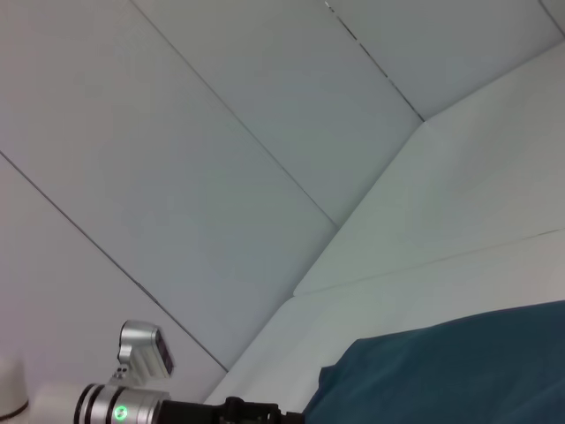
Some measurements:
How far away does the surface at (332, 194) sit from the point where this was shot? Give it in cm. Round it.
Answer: Close to 121 centimeters.
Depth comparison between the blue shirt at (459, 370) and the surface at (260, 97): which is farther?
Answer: The surface at (260, 97) is the more distant one.
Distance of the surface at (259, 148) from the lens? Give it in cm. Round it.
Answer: Roughly 115 centimeters.
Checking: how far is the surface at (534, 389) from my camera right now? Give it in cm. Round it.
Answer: It's roughly 40 centimeters from the lens.
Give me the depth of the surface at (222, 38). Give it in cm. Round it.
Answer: I'd say 115 centimeters.
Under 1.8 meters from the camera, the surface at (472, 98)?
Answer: yes
